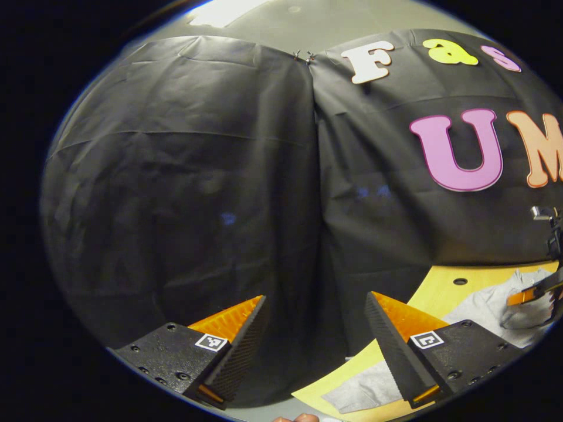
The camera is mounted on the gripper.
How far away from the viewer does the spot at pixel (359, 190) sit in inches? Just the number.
27.1
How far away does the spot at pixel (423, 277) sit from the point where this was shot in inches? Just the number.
21.7
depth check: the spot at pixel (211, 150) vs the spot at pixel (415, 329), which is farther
spot at pixel (211, 150)
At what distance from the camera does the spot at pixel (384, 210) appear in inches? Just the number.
25.1
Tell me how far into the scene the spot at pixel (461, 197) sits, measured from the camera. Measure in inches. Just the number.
16.0
